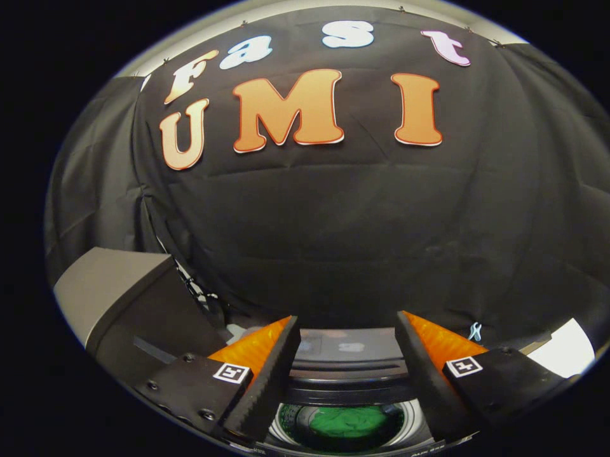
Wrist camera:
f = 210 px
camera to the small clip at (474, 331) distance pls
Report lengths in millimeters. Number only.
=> 747
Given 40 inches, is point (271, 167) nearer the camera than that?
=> Yep.
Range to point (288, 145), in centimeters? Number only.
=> 62.1
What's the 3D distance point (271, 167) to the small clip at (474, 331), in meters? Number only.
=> 1.399
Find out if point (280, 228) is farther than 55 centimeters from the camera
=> Yep.
